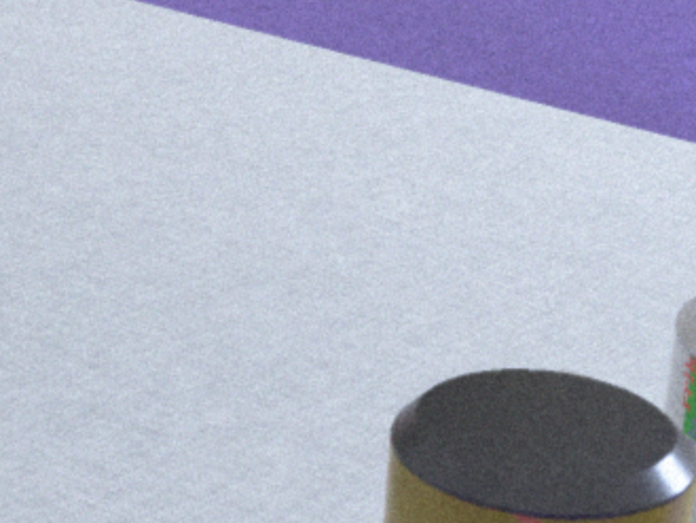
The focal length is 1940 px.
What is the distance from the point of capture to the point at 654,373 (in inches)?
27.52

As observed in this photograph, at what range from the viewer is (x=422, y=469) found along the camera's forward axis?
327 mm

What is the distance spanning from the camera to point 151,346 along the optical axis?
2.278 ft

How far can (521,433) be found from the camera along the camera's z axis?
0.334 meters
